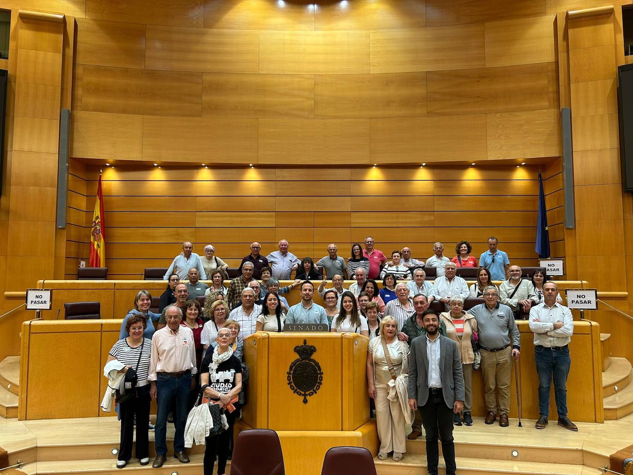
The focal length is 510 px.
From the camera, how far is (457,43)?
32.9 feet

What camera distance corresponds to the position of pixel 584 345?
5.43 meters

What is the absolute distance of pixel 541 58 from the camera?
31.6 ft

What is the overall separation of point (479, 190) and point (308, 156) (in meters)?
3.49

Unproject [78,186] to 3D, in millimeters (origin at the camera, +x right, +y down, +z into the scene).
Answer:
(-4595, -987, 9820)

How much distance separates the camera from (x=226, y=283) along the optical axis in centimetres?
661

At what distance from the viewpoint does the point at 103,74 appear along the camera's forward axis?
32.2 feet

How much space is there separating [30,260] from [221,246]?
133 inches

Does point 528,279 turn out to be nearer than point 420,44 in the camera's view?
Yes

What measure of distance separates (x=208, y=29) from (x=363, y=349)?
8038 millimetres

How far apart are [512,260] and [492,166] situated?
1922 millimetres

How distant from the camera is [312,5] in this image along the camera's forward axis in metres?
10.4

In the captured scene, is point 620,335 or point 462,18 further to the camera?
point 462,18

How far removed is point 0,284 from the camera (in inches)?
344

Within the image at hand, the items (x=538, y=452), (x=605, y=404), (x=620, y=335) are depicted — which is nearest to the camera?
(x=538, y=452)

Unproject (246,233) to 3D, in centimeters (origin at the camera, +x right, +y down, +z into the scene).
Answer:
(-140, -7, 1023)

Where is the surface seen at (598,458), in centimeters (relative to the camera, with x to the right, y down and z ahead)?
(240, 188, 433)

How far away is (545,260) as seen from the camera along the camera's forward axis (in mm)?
7387

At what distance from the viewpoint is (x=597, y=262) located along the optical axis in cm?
862

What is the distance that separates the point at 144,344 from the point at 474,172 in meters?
7.69

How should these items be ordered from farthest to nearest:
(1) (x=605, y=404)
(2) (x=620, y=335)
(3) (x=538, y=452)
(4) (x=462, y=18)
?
1. (4) (x=462, y=18)
2. (2) (x=620, y=335)
3. (1) (x=605, y=404)
4. (3) (x=538, y=452)

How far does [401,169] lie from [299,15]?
12.3ft

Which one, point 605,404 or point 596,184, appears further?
point 596,184
